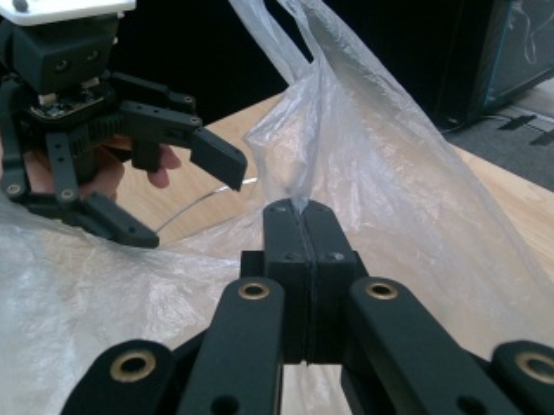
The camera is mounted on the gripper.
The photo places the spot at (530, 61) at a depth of one hundred fifty-two centimetres.
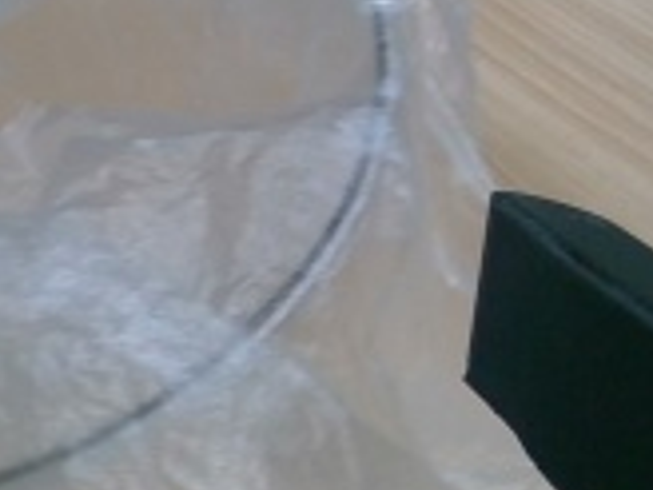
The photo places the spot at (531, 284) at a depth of nine centimetres.
